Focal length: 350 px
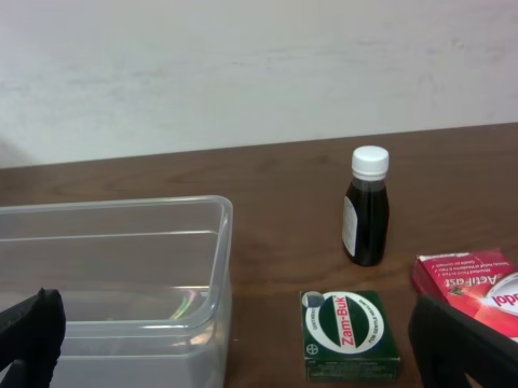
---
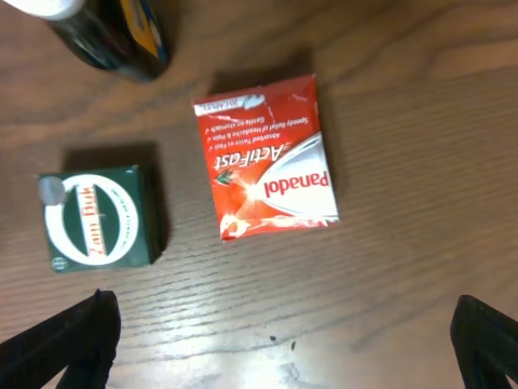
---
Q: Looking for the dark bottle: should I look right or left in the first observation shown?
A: right
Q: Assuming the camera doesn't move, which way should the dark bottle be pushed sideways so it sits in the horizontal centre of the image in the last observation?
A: right
